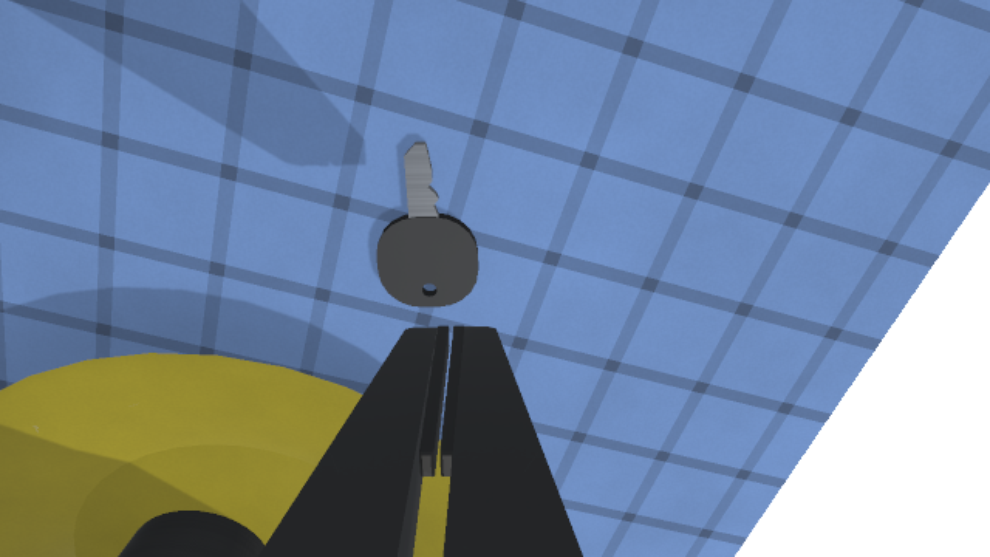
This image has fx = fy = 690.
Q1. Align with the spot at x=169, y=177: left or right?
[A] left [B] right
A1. [A] left

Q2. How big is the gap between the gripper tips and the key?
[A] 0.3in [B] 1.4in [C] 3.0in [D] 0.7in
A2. [B] 1.4in

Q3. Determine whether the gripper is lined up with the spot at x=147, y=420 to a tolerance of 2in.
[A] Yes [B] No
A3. [B] No

